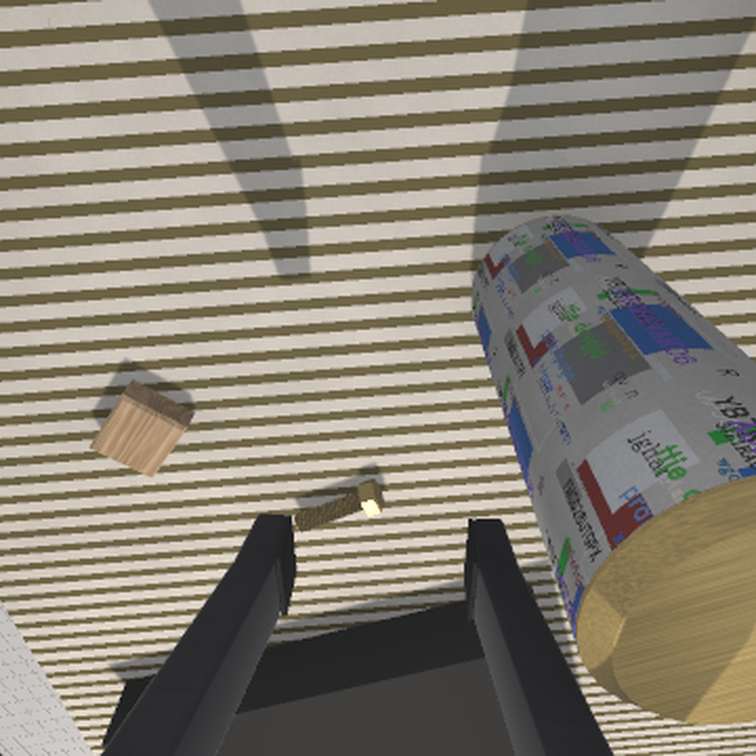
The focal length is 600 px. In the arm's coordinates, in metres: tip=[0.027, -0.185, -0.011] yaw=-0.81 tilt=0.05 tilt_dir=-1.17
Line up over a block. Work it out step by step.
Block: at (141, 429)
Going straight down, the gripper lands at: (381, 398)
Error right in the image ≈ -0.083 m
Error up in the image ≈ -0.005 m
Image right, in the arm's axes = (cos(yaw), sin(yaw)) = (cos(-0.81), sin(-0.81)) = (0.689, -0.724)
Image up, in the arm's axes = (-sin(yaw), cos(yaw)) = (0.724, 0.689)
Move = error right * image right + error up * image up = -0.083 * (0.689, -0.724) + (-0.005) * (0.724, 0.689) = (-0.061, 0.057) m
Goal = tip + move = (0.027, -0.185) + (-0.061, 0.057) = (-0.034, -0.128) m
Length of the move = sqrt((-0.061)^2 + 0.057^2) = 0.083 m
Already lined up (within 0.02 m)? 0.083 >= 0.02, so no
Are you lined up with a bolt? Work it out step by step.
Bolt: at (343, 507)
Going straight down, the gripper lands at: (381, 398)
Error right in the image ≈ -0.016 m
Error up in the image ≈ -0.044 m
Image right, in the arm's axes = (cos(yaw), sin(yaw)) = (cos(-0.81), sin(-0.81)) = (0.689, -0.724)
Image up, in the arm's axes = (-sin(yaw), cos(yaw)) = (0.724, 0.689)
Move = error right * image right + error up * image up = -0.016 * (0.689, -0.724) + (-0.044) * (0.724, 0.689) = (-0.043, -0.019) m
Goal = tip + move = (0.027, -0.185) + (-0.043, -0.019) = (-0.016, -0.204) m
Length of the move = sqrt((-0.043)^2 + (-0.019)^2) = 0.047 m
Lined up (within 0.02 m)? 0.047 >= 0.02, so no
